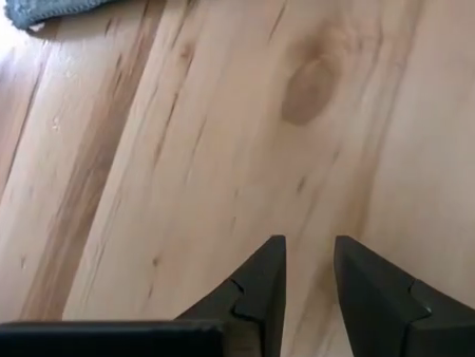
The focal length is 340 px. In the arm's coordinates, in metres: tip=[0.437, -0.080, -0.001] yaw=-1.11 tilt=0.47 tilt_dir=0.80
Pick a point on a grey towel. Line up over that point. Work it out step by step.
Grey towel: pixel (30, 17)
Where the gripper would land: (317, 251)
Gap right in the picture: about -0.117 m
Gap up in the picture: about 0.095 m
Picture right, in the arm's axes = (cos(yaw), sin(yaw)) = (cos(-1.11), sin(-1.11)) = (0.445, -0.896)
Picture up, in the arm's axes = (-sin(yaw), cos(yaw)) = (0.896, 0.445)
Move = gap right * picture right + gap up * picture up = -0.117 * (0.445, -0.896) + 0.095 * (0.896, 0.445) = (0.033, 0.147) m
New position = tip + move = (0.437, -0.080) + (0.033, 0.147) = (0.470, 0.067) m
Distance to move = sqrt(0.033^2 + 0.147^2) = 0.151 m
Lined up before the move (within 0.02 m)? 0.151 >= 0.02, so no
